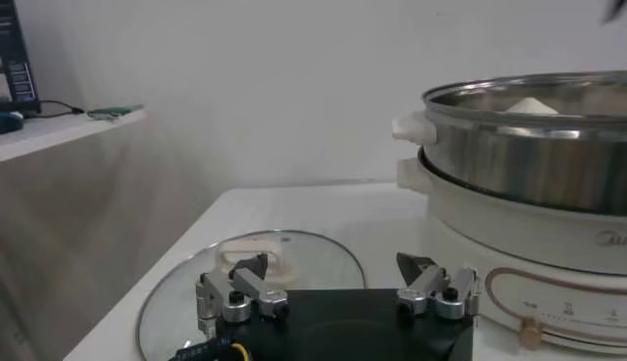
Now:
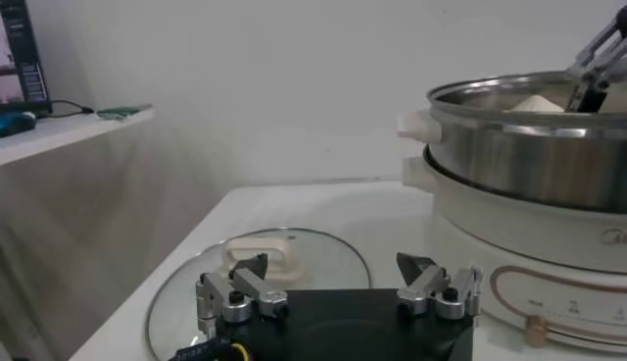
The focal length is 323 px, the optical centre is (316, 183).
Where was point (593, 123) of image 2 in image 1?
[586, 125]
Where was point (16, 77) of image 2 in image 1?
[3, 76]
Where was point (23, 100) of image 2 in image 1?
[10, 100]
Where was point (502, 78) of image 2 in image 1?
[495, 80]
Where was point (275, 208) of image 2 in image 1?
[269, 210]
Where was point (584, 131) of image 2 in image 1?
[577, 133]
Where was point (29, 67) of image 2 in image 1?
[17, 66]
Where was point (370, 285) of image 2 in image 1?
[366, 286]
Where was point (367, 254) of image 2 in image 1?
[362, 256]
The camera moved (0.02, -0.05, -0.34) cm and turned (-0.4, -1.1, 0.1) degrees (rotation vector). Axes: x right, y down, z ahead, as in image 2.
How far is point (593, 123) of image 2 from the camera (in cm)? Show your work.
Same point in image 1: (586, 125)
Lens distortion: small
With the camera's turn undone = (586, 125) rotated by (0.4, 1.1, -0.1) degrees = (597, 121)
Parallax in x = 597 - 593 = 4 px, too small to triangulate
Depth by eye ≈ 21.9 cm
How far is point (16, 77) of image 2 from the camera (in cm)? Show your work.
Same point in image 1: (3, 76)
Lens distortion: small
With the camera's turn undone = (3, 76) rotated by (0.4, 1.1, -0.1) degrees = (14, 76)
Parallax in x = 14 - 16 = -2 px, too small to triangulate
Depth by eye ≈ 64.6 cm
